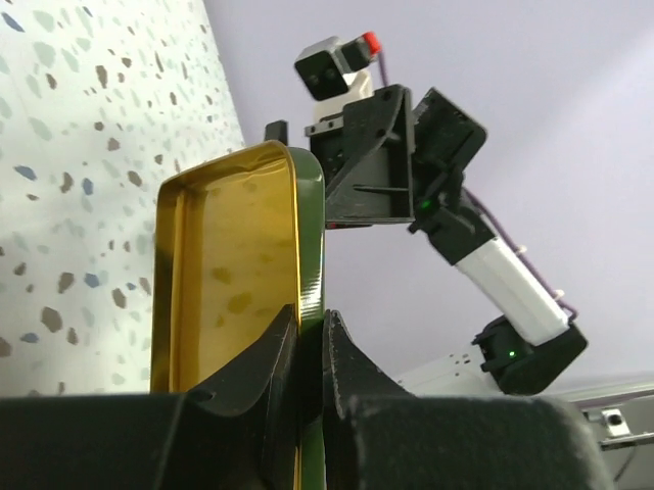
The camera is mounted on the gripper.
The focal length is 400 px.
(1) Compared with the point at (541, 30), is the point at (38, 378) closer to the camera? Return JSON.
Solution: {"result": true}
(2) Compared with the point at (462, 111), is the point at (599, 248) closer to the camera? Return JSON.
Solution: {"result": false}
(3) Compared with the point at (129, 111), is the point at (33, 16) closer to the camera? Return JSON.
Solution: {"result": true}
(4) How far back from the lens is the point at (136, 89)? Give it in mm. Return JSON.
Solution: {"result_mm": 440}
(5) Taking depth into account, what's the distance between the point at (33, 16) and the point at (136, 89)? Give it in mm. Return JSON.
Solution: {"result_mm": 126}
